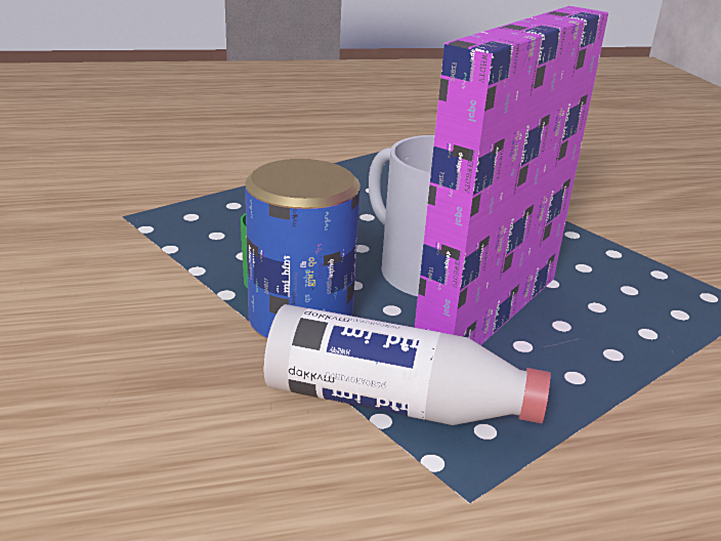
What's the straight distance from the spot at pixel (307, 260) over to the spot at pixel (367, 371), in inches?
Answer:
3.4 inches.
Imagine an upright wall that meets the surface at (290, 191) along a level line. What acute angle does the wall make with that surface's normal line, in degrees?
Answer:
0°.
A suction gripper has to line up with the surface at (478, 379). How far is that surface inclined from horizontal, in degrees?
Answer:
50°.
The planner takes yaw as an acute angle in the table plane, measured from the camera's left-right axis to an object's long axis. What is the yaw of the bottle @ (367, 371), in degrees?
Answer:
14°.
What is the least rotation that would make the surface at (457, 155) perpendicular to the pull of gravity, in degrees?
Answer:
90°.
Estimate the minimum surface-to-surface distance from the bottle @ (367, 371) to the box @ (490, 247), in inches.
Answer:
0.5 inches.
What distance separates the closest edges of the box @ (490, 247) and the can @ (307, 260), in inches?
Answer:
2.0 inches.
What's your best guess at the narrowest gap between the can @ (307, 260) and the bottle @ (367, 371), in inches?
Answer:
0.3 inches.
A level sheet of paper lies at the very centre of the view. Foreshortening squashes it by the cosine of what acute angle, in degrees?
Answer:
61°.
